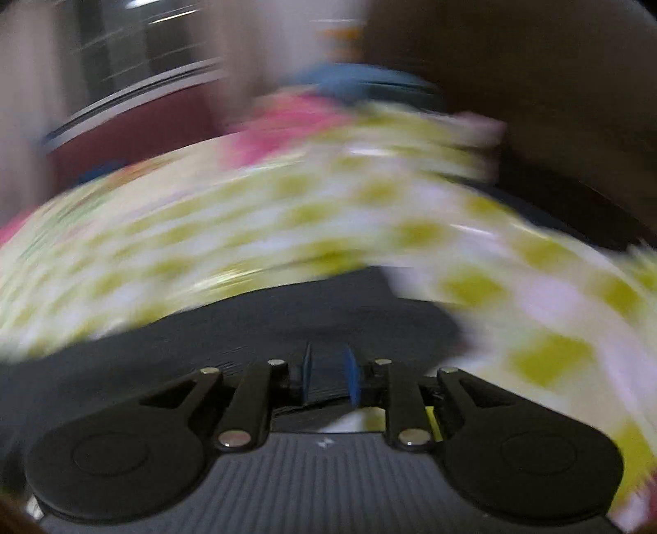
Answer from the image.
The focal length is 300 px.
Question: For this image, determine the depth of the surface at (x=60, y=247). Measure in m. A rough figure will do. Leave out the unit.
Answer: 0.52

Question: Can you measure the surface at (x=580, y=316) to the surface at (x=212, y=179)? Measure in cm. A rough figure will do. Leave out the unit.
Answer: 70

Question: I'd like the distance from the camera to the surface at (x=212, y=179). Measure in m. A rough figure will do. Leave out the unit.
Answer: 0.64

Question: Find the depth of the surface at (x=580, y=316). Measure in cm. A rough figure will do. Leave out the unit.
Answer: 18

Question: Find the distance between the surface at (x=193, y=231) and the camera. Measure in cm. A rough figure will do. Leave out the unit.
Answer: 48

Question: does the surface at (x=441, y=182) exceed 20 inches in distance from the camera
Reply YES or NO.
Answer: NO

